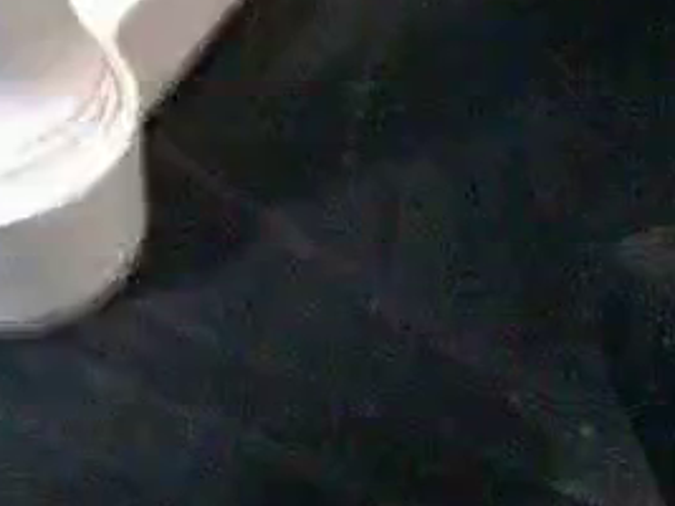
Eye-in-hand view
Input: What's the camera's distance to point x=656, y=208? A rough figure will do.
Output: 212 mm
Input: Tell me the distance between point x=246, y=16 and point x=120, y=287. A rough figure will do.
Output: 91 mm
Input: Please estimate how far point x=266, y=11 lies from point x=656, y=208. A rough figure will do.
Output: 107 mm
Input: Tell me the distance from the viewpoint to point x=266, y=11. A rough figure will do.
Output: 255 mm
Input: Tell me how far into the scene point x=120, y=287 sits, measured from the camera. A rough figure will do.
Output: 198 mm
